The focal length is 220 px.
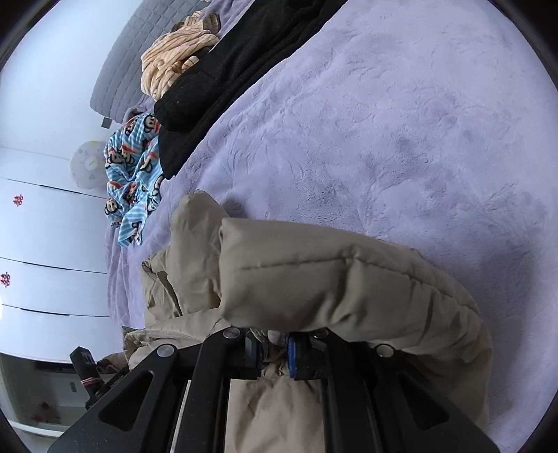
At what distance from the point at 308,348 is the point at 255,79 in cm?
33.6

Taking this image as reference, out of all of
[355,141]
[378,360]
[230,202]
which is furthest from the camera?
[230,202]

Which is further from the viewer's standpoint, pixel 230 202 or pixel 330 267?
pixel 230 202

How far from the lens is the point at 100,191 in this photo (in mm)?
1565

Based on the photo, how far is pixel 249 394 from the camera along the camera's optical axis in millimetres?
126

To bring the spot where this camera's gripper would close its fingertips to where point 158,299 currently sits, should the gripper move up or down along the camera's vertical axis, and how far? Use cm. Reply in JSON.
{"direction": "down", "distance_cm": 4.4}

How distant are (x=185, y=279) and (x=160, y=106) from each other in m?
0.355

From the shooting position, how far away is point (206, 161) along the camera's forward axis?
29.8 centimetres

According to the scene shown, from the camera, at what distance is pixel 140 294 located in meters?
0.439

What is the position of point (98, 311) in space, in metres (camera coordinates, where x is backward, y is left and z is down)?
(-1.231, 1.436, 0.595)

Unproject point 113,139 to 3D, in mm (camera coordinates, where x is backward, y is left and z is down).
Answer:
(-472, 502, -308)

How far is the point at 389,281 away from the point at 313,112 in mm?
171

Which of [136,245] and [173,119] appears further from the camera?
[136,245]

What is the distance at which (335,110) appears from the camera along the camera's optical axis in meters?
0.163

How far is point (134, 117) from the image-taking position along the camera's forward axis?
515mm

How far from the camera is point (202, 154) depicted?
303 mm

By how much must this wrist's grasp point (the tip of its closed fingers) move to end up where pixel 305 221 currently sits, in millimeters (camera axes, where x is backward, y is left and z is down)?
(-43, -24, -50)

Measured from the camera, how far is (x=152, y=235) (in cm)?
39.0

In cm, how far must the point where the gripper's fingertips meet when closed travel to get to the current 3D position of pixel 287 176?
11.1

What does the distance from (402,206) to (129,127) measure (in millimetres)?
725

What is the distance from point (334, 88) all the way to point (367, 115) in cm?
5.5

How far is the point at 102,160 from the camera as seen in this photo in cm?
136.8

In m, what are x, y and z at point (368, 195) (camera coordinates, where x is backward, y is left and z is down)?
(-0.139, -0.066, -0.030)

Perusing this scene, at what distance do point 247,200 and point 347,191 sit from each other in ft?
0.360

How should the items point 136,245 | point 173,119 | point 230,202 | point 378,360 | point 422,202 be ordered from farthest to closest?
point 136,245
point 173,119
point 230,202
point 422,202
point 378,360

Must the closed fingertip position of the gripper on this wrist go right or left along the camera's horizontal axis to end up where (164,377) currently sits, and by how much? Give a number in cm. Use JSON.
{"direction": "left", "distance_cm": 3.8}

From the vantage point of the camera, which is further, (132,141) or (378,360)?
(132,141)
